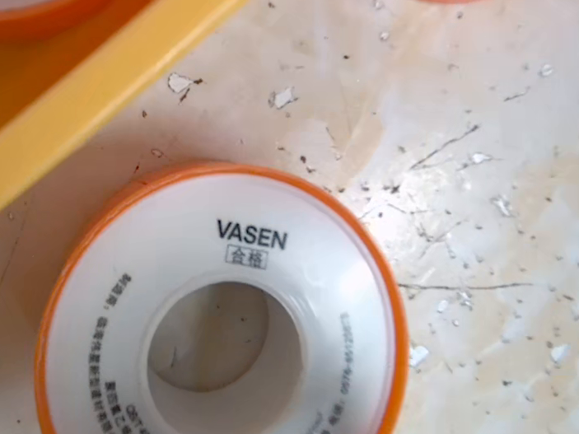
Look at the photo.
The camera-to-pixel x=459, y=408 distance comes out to 15.3 centimeters.
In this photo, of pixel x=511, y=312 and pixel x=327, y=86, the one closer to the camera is pixel x=327, y=86.
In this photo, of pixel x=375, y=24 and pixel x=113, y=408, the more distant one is pixel x=375, y=24.
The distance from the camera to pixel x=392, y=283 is 11.2 centimeters.
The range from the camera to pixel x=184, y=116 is 11.8 centimeters.
